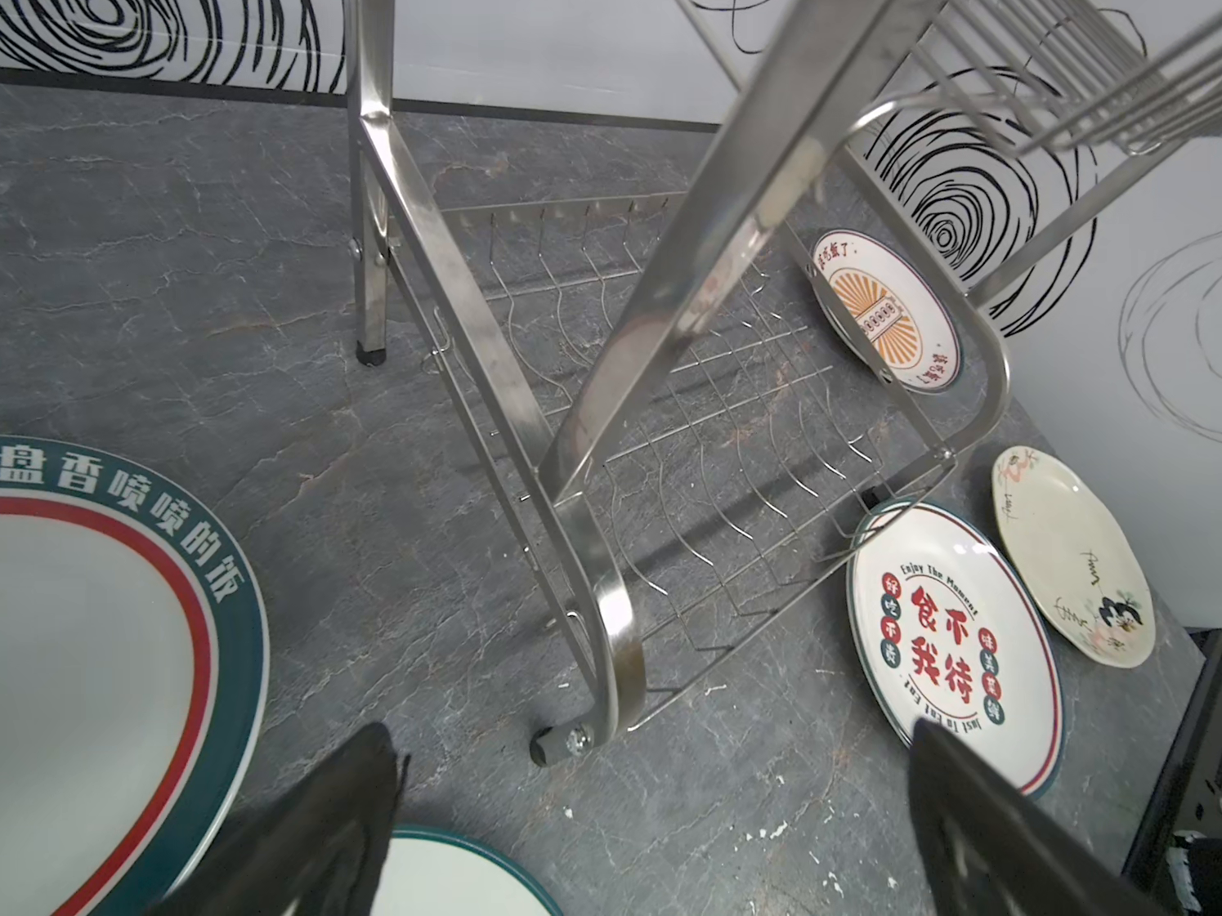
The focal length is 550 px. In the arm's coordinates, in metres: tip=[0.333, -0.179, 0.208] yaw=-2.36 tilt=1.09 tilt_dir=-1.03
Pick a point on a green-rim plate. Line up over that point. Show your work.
Green-rim plate: pixel (47, 657)
Going straight down, the gripper lands at: (469, 792)
Error right in the picture ~ -0.163 m
Error up in the picture ~ 0.041 m
Picture right, in the arm's axes = (cos(yaw), sin(yaw)) = (cos(-2.36), sin(-2.36)) = (-0.710, -0.704)
Picture up, in the arm's axes = (-sin(yaw), cos(yaw)) = (0.704, -0.710)
Move = error right * picture right + error up * picture up = -0.163 * (-0.710, -0.704) + 0.041 * (0.704, -0.710) = (0.145, 0.086) m
New position = tip + move = (0.333, -0.179) + (0.145, 0.086) = (0.478, -0.093) m
Length of the move = sqrt(0.145**2 + 0.086**2) = 0.169 m
Lined up to begin with (within 0.02 m)? 0.169 >= 0.02, so no
